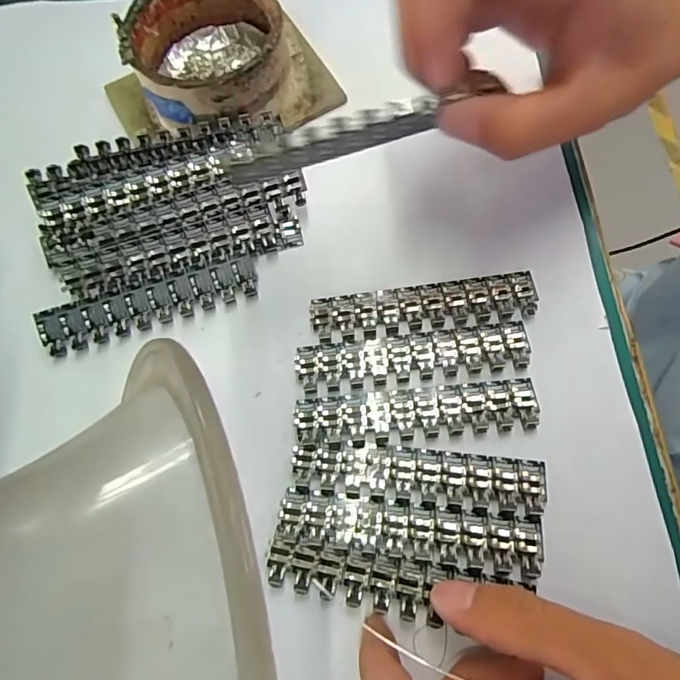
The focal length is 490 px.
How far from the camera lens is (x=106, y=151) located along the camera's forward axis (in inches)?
10.46

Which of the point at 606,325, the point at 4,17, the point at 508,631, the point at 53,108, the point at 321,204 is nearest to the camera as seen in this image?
the point at 508,631

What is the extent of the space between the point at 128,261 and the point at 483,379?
18.6cm

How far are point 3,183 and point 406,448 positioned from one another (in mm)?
363

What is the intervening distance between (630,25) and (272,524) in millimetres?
236

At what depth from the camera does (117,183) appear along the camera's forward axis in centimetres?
25.4

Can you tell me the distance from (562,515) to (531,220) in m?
0.14

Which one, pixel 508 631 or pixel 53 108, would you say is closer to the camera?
pixel 508 631

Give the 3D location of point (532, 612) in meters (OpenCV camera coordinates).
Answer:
(0.067, 0.095, 0.173)

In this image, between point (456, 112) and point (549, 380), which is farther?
point (549, 380)

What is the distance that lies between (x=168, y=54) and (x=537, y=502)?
0.32m

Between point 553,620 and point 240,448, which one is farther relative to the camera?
point 240,448

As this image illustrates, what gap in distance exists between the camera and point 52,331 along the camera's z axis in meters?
0.25

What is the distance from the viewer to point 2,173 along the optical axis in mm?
372

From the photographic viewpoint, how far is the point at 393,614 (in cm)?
20.9

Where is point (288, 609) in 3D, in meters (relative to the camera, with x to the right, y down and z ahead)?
(-0.021, 0.112, 0.205)

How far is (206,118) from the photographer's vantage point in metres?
0.26

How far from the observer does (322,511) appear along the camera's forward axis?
21.6 cm

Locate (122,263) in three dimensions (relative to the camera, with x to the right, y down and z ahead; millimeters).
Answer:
(-111, -39, 252)

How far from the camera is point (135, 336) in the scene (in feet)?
0.82

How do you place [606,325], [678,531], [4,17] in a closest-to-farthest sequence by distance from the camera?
[678,531] → [606,325] → [4,17]

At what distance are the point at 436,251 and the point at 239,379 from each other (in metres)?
0.12

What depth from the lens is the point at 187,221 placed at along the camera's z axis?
256 millimetres
